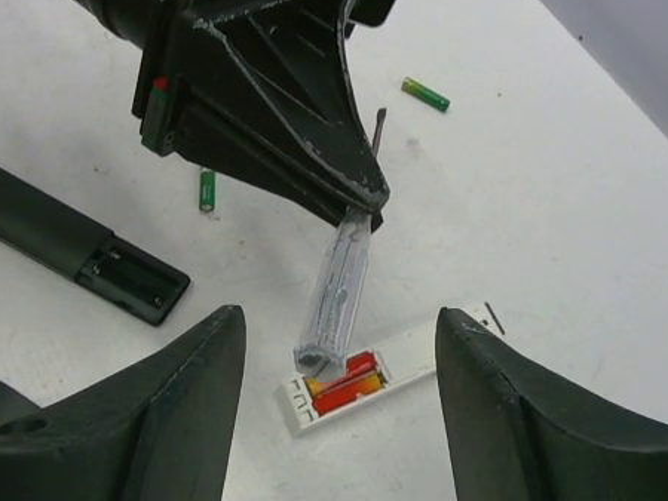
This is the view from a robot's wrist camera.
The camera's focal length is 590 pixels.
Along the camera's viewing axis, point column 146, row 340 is 13.5 inches out.
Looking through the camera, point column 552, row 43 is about 22.9 inches away.
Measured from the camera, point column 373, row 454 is 13.5 inches away.
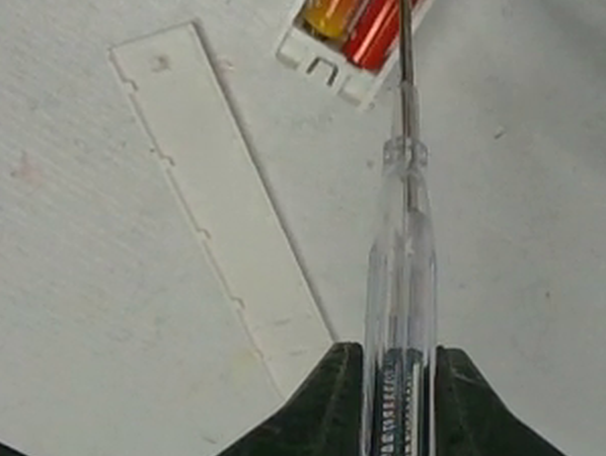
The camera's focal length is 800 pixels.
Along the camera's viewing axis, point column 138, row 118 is 9.7 inches out.
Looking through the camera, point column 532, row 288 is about 9.9 inches away.
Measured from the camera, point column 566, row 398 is 10.7 inches away.
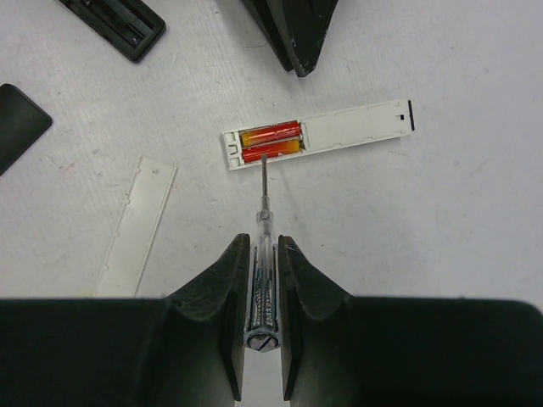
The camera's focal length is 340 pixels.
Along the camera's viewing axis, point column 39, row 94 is 9.2 inches out.
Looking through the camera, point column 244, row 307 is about 4.0 inches away.
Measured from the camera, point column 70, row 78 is 9.3 inches away.
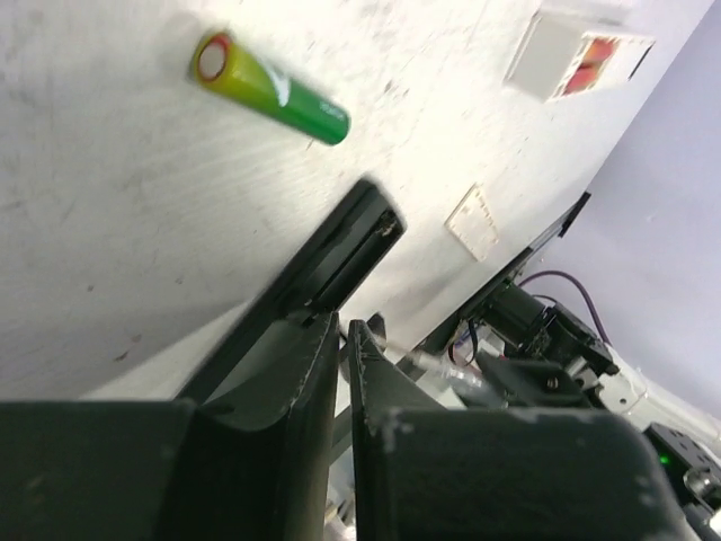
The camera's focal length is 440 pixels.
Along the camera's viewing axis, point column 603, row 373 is 18.4 inches out.
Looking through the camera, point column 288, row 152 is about 4.6 inches away.
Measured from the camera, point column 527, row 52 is 7.2 inches away.
